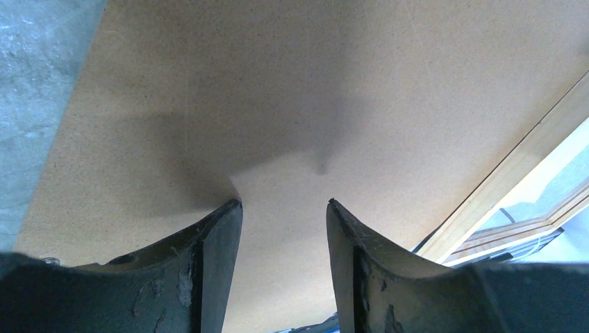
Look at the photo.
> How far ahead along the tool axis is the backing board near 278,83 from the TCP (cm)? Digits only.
1.6
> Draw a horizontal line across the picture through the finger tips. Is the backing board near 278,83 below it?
no
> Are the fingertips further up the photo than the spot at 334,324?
yes
